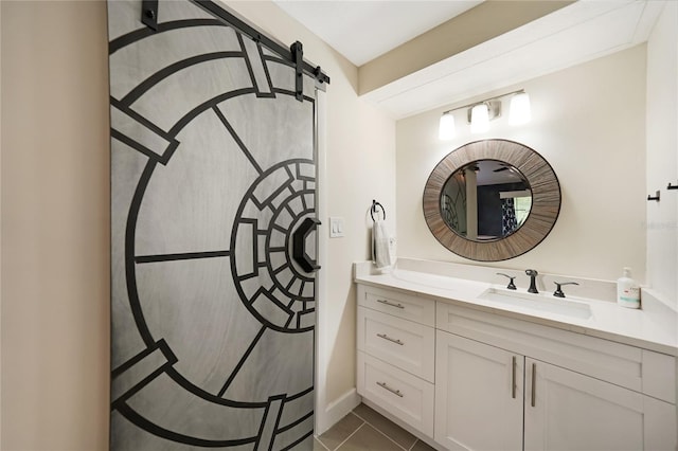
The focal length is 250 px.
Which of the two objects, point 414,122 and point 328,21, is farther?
point 414,122

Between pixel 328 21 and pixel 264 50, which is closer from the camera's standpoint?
pixel 264 50

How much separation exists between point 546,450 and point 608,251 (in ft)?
3.39

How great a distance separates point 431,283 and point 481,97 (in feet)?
4.32

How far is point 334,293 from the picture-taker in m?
1.62

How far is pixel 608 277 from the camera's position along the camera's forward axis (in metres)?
1.35

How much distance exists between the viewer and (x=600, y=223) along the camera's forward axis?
1382mm

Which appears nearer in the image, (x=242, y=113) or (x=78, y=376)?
(x=78, y=376)

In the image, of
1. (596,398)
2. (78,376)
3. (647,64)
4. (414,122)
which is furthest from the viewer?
(414,122)

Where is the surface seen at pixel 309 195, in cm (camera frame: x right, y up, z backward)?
(-16, 17, -140)

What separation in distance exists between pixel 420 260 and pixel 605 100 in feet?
4.57

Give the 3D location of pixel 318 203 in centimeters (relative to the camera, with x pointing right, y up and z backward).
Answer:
(-12, 13, -150)

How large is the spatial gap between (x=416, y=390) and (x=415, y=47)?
6.62 ft

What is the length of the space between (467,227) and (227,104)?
166cm

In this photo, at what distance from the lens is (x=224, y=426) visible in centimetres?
107

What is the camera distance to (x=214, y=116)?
1020mm

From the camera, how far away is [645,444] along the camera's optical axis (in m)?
0.88

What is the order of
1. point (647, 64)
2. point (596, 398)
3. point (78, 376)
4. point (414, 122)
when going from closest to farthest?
point (78, 376), point (596, 398), point (647, 64), point (414, 122)

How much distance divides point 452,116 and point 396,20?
746 mm

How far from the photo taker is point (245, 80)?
1.12 meters

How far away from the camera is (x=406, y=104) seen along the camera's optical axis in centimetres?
192

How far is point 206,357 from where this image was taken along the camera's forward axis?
3.32ft

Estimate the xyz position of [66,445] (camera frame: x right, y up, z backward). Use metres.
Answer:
(-0.82, -0.66, -0.77)
